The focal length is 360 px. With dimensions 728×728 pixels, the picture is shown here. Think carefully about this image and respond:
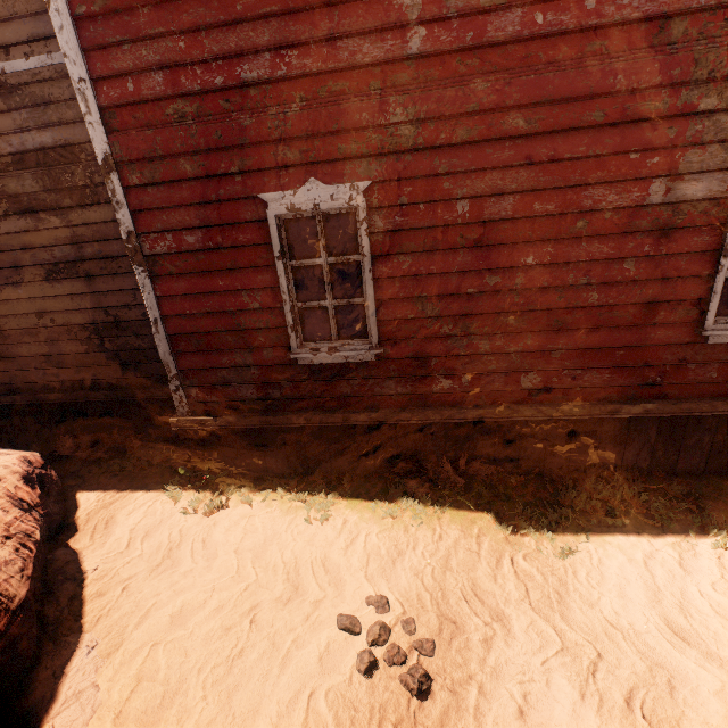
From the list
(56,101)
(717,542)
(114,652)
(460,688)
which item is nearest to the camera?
(460,688)

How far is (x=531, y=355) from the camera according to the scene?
12.2 feet

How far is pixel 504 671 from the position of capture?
2.56 metres

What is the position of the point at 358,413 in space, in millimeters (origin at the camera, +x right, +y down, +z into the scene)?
(-57, 554, 4078)

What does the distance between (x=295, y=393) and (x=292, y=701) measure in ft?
8.60

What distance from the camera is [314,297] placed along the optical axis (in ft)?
27.1

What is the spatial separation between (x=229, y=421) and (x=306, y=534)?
1.56 metres

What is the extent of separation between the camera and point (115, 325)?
5.16 meters

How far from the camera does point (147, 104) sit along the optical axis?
3271 mm

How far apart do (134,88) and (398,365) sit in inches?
138

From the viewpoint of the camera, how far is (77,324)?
522 cm

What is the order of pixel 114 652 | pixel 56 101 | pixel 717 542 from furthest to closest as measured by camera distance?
pixel 56 101, pixel 717 542, pixel 114 652

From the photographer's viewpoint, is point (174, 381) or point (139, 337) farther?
point (139, 337)

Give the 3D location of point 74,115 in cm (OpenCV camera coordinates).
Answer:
(-334, -287, 420)

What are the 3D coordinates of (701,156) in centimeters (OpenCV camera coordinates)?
(274, -169, 296)

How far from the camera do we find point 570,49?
2.81 metres

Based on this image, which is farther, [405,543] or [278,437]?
[278,437]

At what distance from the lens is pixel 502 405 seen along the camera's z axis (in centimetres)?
393

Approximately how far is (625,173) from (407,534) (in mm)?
3837

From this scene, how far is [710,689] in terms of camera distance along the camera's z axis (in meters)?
2.34

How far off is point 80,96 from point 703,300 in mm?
5976

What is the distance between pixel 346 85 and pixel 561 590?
15.1ft

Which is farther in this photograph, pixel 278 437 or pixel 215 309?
pixel 278 437
